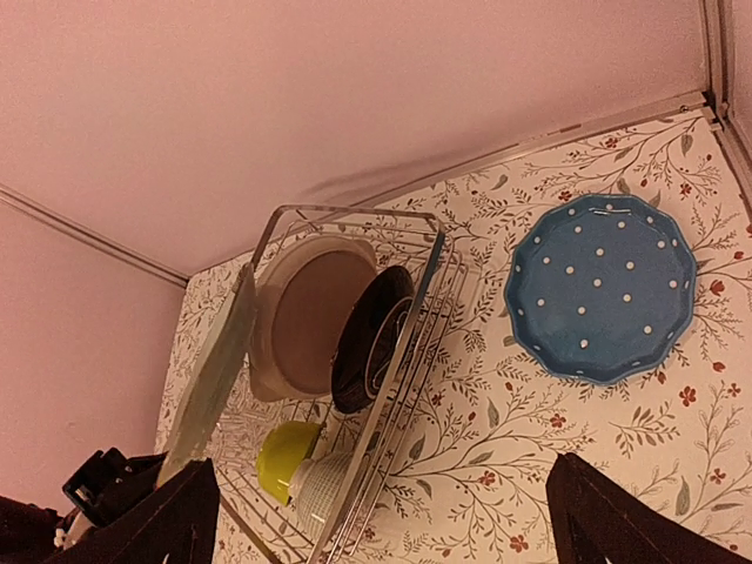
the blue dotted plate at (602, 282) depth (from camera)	35.1 cm
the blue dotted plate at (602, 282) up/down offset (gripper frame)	down 6.5 cm
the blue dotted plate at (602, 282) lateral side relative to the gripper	right
